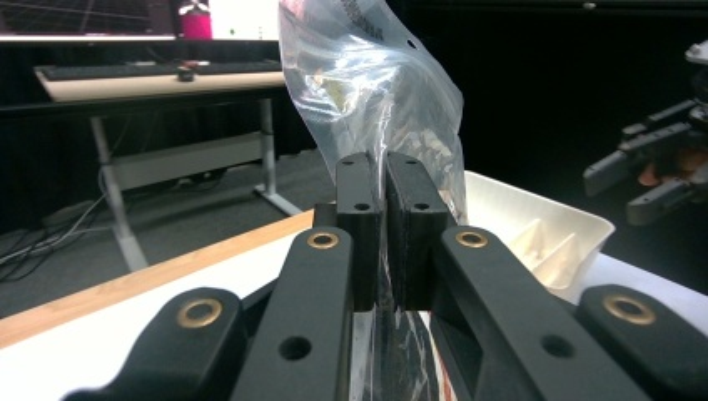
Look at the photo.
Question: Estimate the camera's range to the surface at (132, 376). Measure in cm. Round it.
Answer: 5 cm from the camera.

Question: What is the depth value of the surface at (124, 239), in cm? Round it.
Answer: The depth is 162 cm.

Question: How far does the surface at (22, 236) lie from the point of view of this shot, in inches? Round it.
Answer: Estimated at 65 in.

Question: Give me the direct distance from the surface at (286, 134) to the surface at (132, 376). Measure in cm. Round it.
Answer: Close to 264 cm.

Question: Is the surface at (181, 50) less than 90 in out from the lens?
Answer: yes

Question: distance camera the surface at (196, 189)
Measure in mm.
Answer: Somewhere near 2189 mm.

